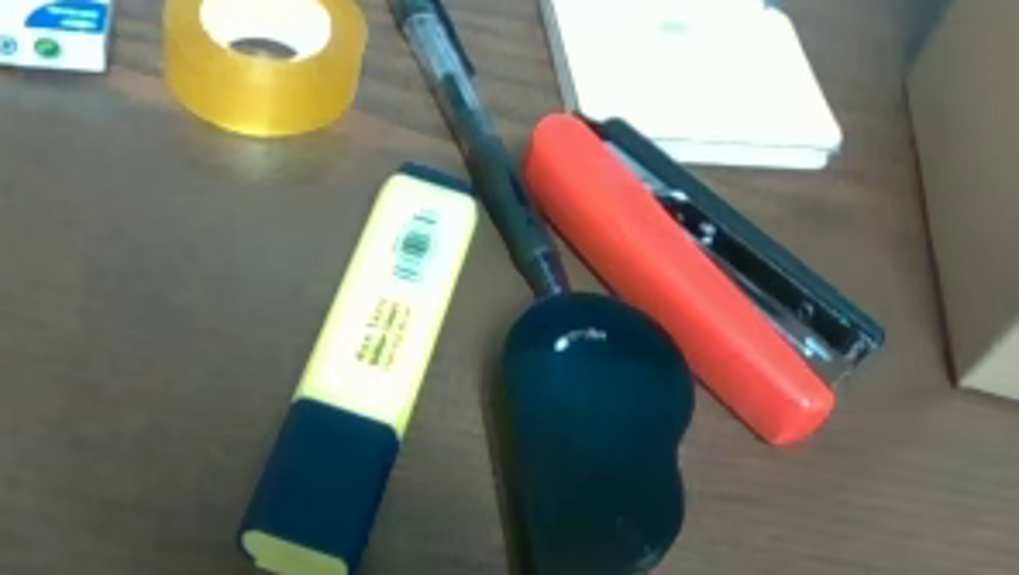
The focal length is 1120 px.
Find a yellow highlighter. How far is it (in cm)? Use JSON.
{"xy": [314, 500], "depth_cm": 21.9}
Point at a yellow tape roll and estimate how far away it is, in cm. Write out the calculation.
Location: (263, 22)
Edge pixels: (166, 49), (363, 49)
Size in pixels = 363 - 166 = 197 px
Real size ≈ 5.3 cm
Depth = focal length * real size / size in pixels = 1120 * 5.3 / 197 = 30.1 cm
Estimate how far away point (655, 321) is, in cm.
26.2
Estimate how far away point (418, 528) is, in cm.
23.8
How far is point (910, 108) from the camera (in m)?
0.36
